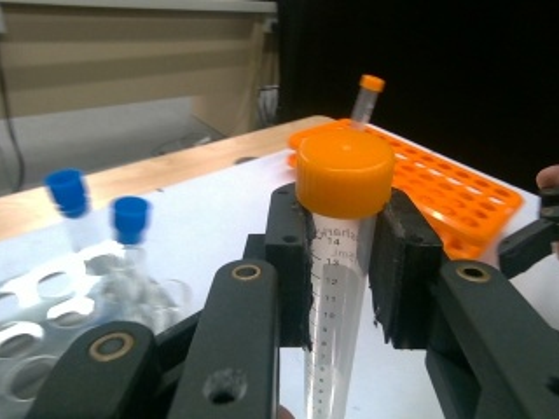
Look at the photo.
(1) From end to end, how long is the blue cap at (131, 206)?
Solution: Roughly 2.2 cm at its longest.
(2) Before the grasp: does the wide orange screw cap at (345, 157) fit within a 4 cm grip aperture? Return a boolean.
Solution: True
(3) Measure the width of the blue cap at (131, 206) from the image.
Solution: That'd be about 1.4 cm.
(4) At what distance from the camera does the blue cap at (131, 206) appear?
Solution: Around 16.8 cm.
